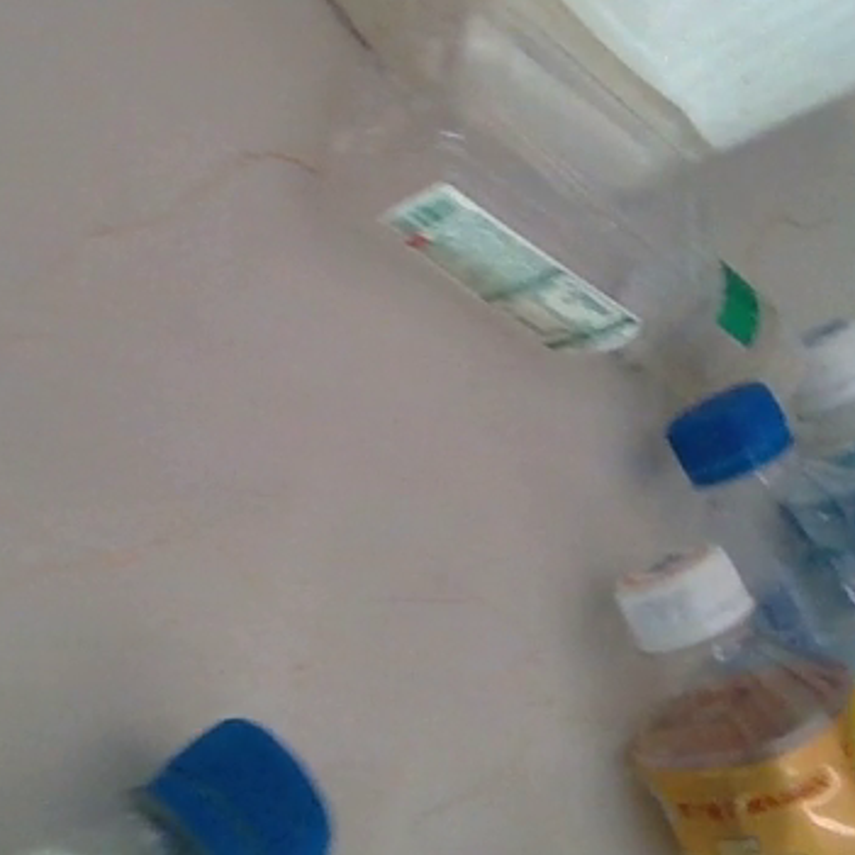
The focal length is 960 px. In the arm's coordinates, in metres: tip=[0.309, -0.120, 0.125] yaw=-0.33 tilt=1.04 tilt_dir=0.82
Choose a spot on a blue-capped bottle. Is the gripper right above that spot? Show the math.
Blue-capped bottle: pixel (227, 822)
Where the gripper would land: (30, 747)
Error right in the image ≈ 0.021 m
Error up in the image ≈ -0.012 m
Image right, in the arm's axes = (cos(yaw), sin(yaw)) = (cos(-0.33), sin(-0.33)) = (0.946, -0.324)
Image up, in the arm's axes = (-sin(yaw), cos(yaw)) = (0.324, 0.946)
Move = error right * image right + error up * image up = 0.021 * (0.946, -0.324) + (-0.012) * (0.324, 0.946) = (0.016, -0.018) m
Target = tip + move = (0.309, -0.120) + (0.016, -0.018) = (0.325, -0.138) m
Distance to move = sqrt(0.016^2 + (-0.018)^2) = 0.024 m
Lined up (within 0.02 m)? 0.024 >= 0.02, so no
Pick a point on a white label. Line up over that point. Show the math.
White label: pixel (510, 254)
Where the gripper would land: (30, 747)
Error right in the image ≈ 0.092 m
Error up in the image ≈ 0.114 m
Image right, in the arm's axes = (cos(yaw), sin(yaw)) = (cos(-0.33), sin(-0.33)) = (0.946, -0.324)
Image up, in the arm's axes = (-sin(yaw), cos(yaw)) = (0.324, 0.946)
Move = error right * image right + error up * image up = 0.092 * (0.946, -0.324) + 0.114 * (0.324, 0.946) = (0.124, 0.078) m
Target = tip + move = (0.309, -0.120) + (0.124, 0.078) = (0.433, -0.042) m
Distance to move = sqrt(0.124^2 + 0.078^2) = 0.146 m
Lined up already (within 0.02 m)? 0.146 >= 0.02, so no
